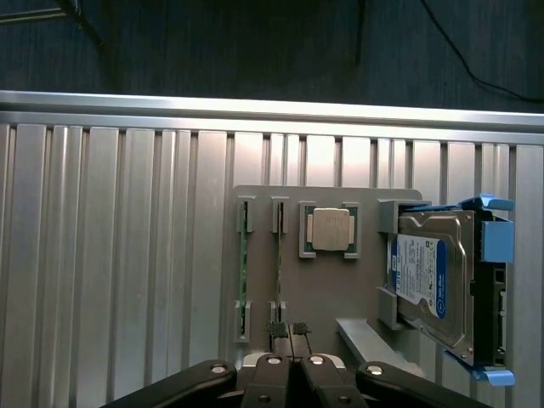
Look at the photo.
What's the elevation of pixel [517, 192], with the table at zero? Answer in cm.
0.0 cm.
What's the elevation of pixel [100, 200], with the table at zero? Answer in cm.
0.0 cm.
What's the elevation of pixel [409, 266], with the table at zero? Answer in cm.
6.8 cm.
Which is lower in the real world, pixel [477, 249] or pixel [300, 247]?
Pixel [300, 247].
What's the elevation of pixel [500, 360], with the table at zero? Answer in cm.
15.6 cm.
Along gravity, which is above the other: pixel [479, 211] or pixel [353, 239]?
Pixel [479, 211].
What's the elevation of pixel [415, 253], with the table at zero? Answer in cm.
7.9 cm.
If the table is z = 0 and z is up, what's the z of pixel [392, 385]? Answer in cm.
27.3 cm.
